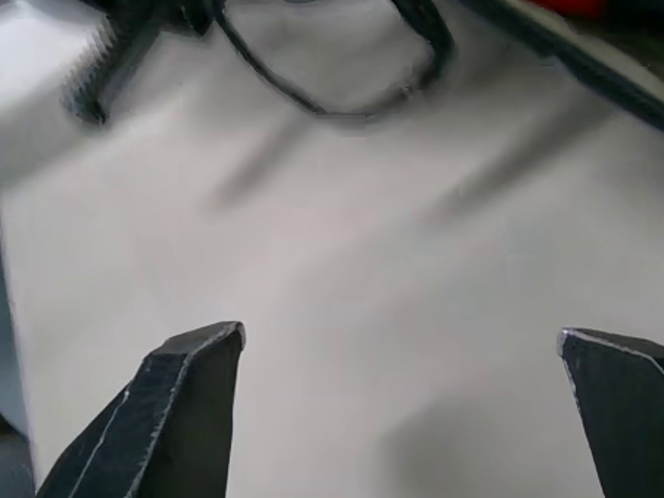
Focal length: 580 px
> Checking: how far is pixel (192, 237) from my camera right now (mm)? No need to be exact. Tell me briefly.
Around 202 mm.
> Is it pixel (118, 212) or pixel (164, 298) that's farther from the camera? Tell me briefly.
Looks like pixel (118, 212).
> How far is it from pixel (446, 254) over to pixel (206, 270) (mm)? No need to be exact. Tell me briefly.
Roughly 79 mm in a straight line.
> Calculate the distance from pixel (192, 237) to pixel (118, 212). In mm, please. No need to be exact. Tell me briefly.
43 mm or so.
